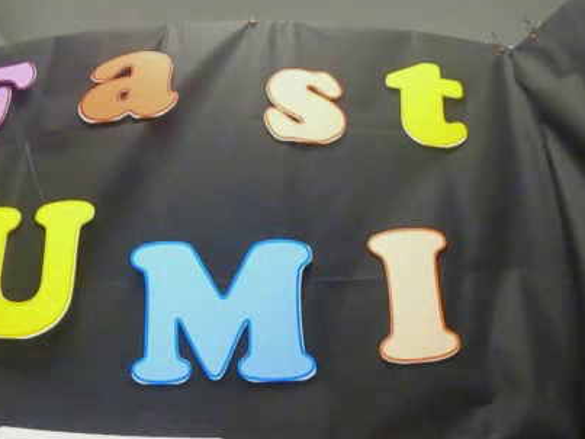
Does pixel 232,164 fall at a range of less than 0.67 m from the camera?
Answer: no
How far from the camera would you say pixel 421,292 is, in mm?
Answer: 899 mm
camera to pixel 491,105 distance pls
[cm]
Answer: 109.4 cm
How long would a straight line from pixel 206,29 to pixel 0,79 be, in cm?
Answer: 55.2 cm
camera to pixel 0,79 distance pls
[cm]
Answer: 100.9 cm
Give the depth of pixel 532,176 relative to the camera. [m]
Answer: 0.971 m
